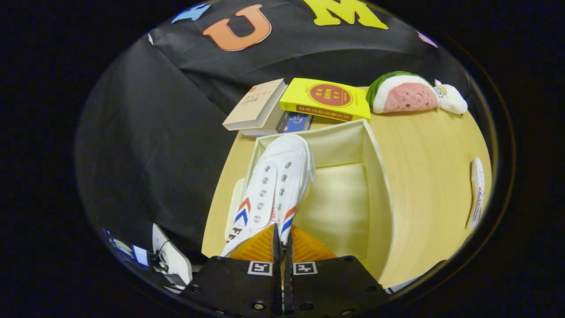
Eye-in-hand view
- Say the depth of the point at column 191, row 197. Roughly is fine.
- 69cm.
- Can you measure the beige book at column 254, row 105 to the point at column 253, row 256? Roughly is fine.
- 46cm.
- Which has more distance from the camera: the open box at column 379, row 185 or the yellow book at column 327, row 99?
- The yellow book.
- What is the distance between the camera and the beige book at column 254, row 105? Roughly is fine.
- 42cm.
